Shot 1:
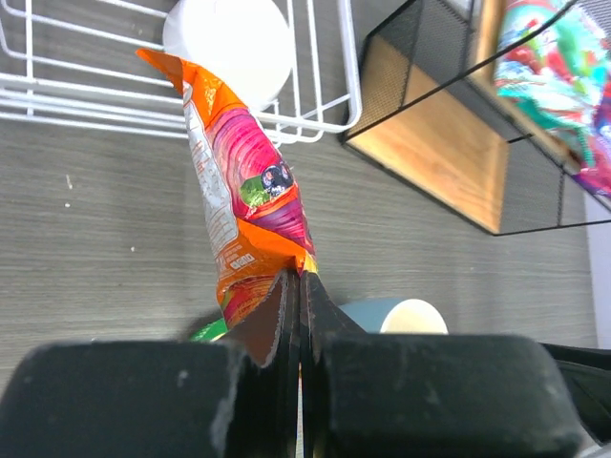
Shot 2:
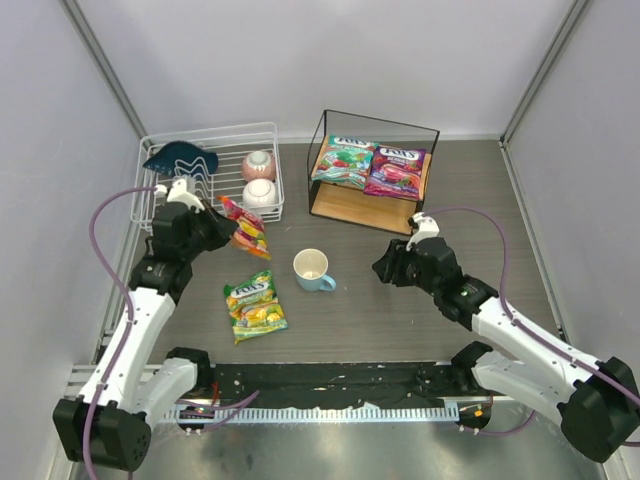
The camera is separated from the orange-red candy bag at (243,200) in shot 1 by 14.2cm.
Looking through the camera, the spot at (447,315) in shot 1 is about 47.9cm away.
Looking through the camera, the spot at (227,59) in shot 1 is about 27.9cm away.
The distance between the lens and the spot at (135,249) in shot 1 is 29.4cm.
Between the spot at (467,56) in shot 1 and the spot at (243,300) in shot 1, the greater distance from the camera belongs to the spot at (467,56) in shot 1.
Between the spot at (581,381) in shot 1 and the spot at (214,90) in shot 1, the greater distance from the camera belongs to the spot at (581,381) in shot 1.
